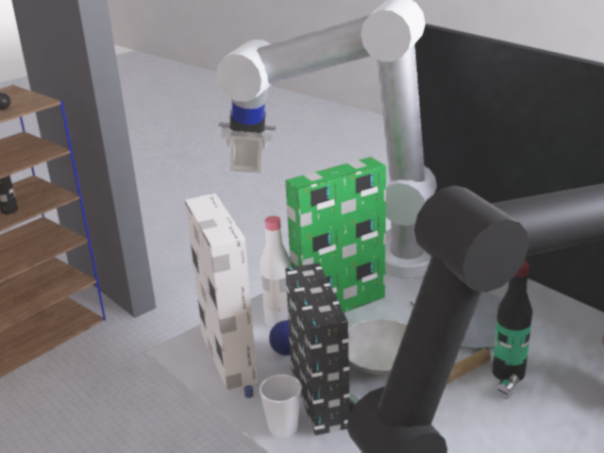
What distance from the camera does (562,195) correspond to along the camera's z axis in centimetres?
106.4

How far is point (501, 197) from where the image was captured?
1669mm

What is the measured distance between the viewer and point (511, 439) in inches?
50.10

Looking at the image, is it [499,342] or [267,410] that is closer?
[267,410]

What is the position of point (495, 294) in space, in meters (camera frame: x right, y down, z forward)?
(0.409, 0.144, 1.641)

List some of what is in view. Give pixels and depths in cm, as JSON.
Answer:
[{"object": "bowl", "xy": [375, 344], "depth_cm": 150.4}, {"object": "bottle", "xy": [274, 273], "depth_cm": 151.2}]

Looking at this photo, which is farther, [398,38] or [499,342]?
[398,38]

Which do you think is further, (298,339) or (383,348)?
(383,348)

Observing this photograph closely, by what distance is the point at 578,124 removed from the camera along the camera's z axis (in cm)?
146.2

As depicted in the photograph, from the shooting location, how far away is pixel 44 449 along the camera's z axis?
2.283 meters

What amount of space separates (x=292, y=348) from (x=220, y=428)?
100.8 centimetres

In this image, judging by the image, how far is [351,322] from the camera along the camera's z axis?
158.0cm

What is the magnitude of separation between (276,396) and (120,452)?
3.621 ft

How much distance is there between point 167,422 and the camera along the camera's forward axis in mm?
2357

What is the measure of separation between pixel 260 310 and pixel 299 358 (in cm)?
30.4

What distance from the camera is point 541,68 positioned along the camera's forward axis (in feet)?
4.866

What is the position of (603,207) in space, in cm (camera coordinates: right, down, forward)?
(41.7, -2.7, 107.0)

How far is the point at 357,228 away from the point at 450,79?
1.320 feet
